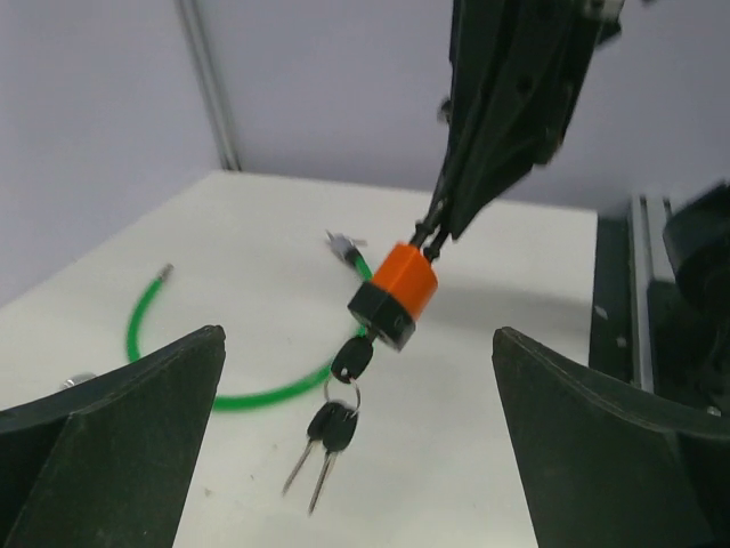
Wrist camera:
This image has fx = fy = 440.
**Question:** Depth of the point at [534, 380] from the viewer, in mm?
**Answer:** 115 millimeters

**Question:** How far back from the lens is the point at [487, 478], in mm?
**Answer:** 338 millimeters

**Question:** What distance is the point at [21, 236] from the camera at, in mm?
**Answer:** 579 millimeters

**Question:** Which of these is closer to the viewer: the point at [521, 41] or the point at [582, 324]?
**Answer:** the point at [521, 41]

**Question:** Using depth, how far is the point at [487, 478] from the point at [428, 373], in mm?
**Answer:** 112 millimeters

